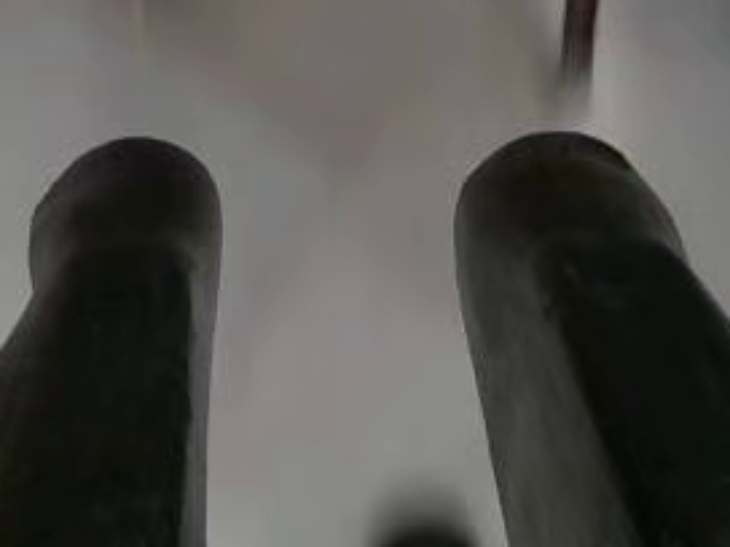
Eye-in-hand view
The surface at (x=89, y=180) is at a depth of 3.6 in.
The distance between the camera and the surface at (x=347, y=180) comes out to 26.6 in.
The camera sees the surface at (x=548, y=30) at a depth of 27.9 in.
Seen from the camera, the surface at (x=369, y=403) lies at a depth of 25.8 in.
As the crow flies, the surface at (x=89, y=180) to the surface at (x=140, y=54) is 24.1 in.
